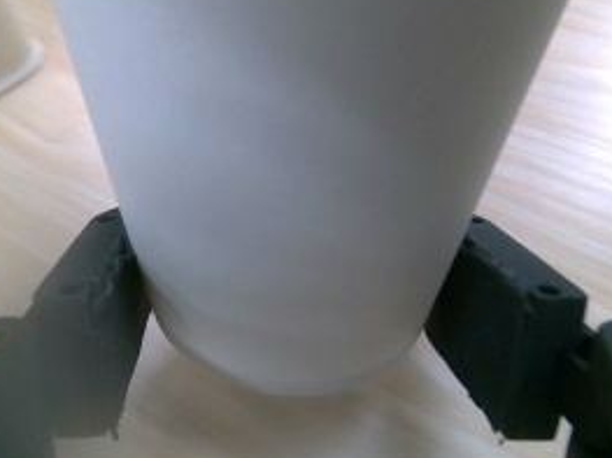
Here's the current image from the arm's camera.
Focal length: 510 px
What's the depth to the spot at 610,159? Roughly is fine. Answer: 157mm
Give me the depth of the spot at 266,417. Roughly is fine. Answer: 111mm
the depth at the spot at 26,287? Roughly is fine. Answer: 123mm
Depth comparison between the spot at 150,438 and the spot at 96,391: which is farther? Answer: The spot at 150,438
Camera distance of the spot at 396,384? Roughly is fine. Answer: 118mm
